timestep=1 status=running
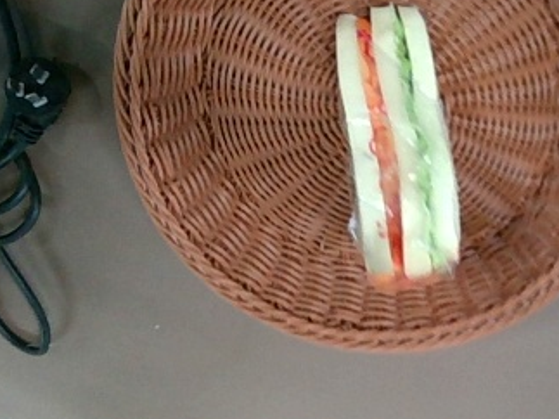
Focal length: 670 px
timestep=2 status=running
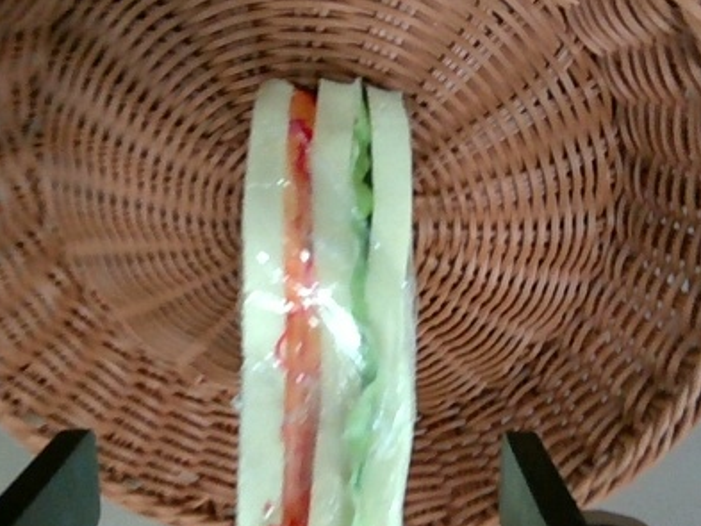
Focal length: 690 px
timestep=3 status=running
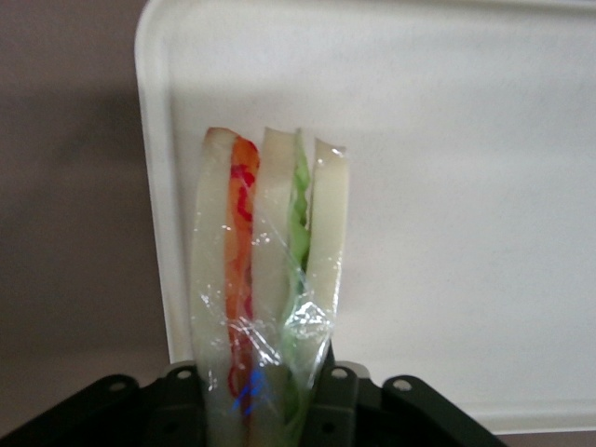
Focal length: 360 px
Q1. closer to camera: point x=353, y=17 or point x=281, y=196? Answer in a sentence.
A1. I'd say point x=281, y=196.

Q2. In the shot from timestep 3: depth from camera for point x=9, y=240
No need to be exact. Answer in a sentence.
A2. It's about 185 mm away.

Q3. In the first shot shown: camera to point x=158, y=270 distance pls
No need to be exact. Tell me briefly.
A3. 493 mm from the camera.

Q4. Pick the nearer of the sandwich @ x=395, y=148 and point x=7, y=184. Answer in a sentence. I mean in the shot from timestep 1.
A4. The nearer one is the sandwich @ x=395, y=148.

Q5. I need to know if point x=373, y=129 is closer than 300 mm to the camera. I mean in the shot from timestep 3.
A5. Yes

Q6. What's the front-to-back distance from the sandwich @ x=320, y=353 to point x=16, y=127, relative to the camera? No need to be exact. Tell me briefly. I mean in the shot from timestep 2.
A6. by 50 mm

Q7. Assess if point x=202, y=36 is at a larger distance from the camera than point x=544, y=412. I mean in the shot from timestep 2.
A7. No

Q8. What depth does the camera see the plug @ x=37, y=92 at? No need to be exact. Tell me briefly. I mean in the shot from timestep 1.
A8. Roughly 423 mm from the viewpoint.

